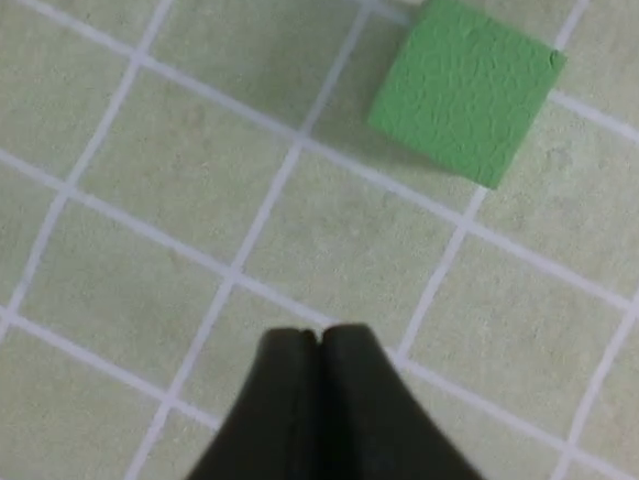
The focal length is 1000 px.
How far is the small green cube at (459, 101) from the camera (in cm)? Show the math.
Actual size ~ 3.5 cm
Edge pixels: (430, 158), (499, 23)
Apparent size = sqrt((499 - 430)**2 + (158 - 23)**2) = 152 px
Depth = focal length * actual size / apparent size = 1000 * 3.5 / 152 = 23.0 cm
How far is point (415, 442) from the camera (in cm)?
8.8
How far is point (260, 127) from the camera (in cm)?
26.5
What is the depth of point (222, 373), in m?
0.265
